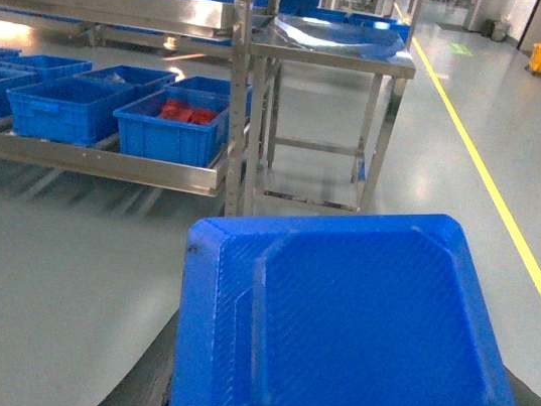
- Give the depth of the spot at pixel (x=157, y=12) relative to the camera. Answer in m. Format: JSON
- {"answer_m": 1.2}
- Give the depth of the spot at pixel (x=264, y=42) relative to the camera. Answer in m. Format: JSON
- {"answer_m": 1.4}
- Give the depth of the spot at pixel (x=96, y=94) relative to the camera. Answer in m. Format: JSON
- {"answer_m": 1.9}
- Give the depth of the spot at pixel (x=253, y=102) relative to the camera. Answer in m. Format: JSON
- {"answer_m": 1.5}
- Give the depth of the spot at pixel (x=210, y=131) relative to the camera. Answer in m. Format: JSON
- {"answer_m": 1.4}
- Does the spot at pixel (x=296, y=237) fall at a range of less than 0.049 meters from the camera? Format: JSON
- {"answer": false}
